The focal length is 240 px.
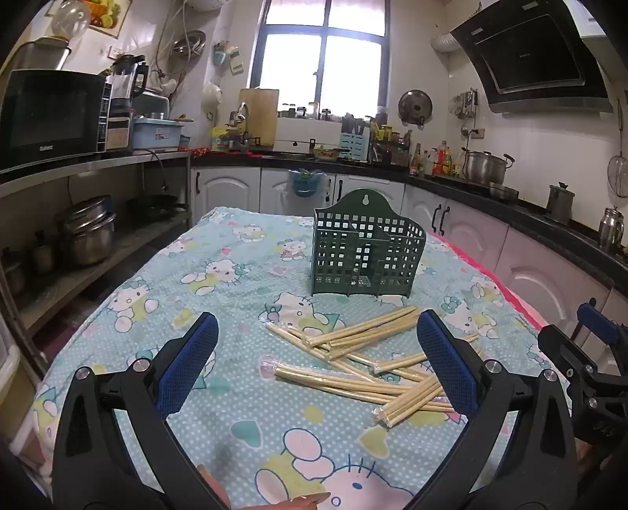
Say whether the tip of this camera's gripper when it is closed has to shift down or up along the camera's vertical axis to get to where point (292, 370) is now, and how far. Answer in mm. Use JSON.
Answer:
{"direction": "down", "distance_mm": 87}

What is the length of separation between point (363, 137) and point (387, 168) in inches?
12.26

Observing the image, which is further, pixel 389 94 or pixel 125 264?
pixel 389 94

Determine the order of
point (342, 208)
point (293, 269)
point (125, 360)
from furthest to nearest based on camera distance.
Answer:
point (293, 269) > point (342, 208) > point (125, 360)

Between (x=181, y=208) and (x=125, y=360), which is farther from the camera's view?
(x=181, y=208)

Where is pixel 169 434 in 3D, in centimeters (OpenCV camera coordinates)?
(-3.5, 4.5, 3.8)

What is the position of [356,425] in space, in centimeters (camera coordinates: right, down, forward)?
(3.8, 15.4, 16.9)

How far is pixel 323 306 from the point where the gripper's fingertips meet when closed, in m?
0.219

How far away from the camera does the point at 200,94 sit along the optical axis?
1261 mm

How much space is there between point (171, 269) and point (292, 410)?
33.2cm

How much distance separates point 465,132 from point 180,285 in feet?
6.272

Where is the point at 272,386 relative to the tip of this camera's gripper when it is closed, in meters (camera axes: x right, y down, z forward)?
(-0.040, 0.097, 0.076)

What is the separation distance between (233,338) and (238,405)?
0.093 m

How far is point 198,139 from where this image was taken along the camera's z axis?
139.0 centimetres

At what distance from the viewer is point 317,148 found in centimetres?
154.0

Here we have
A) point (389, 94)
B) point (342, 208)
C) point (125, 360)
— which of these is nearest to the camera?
point (125, 360)

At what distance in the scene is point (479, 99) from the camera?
1156 millimetres

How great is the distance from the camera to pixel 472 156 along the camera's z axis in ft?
3.029

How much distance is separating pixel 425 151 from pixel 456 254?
4.435 ft

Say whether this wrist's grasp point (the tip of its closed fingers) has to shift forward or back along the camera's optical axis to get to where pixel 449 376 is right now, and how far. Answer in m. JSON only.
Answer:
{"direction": "back", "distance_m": 0.058}

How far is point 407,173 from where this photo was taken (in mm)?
1617

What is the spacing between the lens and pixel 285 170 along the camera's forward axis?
49.15 inches

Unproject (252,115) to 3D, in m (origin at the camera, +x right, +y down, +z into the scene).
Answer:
(-0.453, -1.004, 1.560)

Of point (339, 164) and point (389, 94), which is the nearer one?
point (339, 164)

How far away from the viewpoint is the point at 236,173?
48.81 inches

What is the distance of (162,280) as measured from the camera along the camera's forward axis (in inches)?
13.73

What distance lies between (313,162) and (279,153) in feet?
1.980
